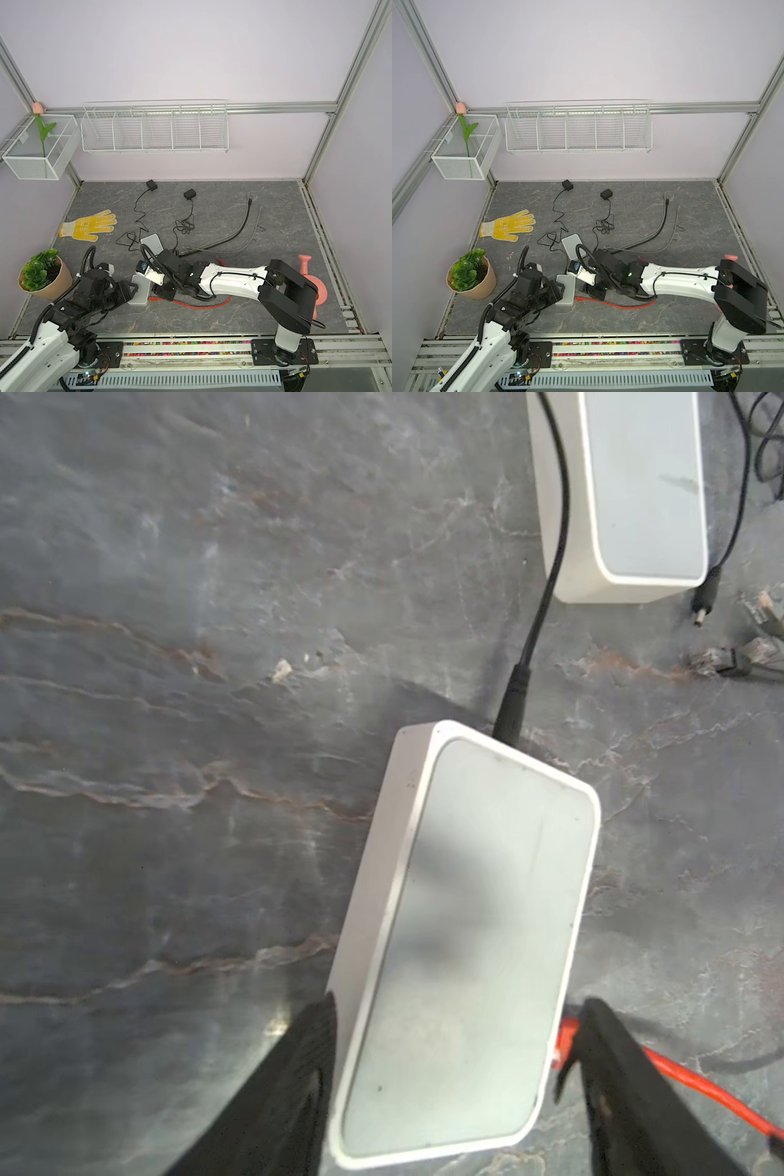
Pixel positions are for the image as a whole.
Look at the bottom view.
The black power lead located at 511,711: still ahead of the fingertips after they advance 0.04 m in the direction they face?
yes
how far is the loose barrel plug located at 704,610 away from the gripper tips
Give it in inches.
Measured at the fingertips, my distance to the loose barrel plug located at 704,610 is 8.2 in.
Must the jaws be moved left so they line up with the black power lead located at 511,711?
no
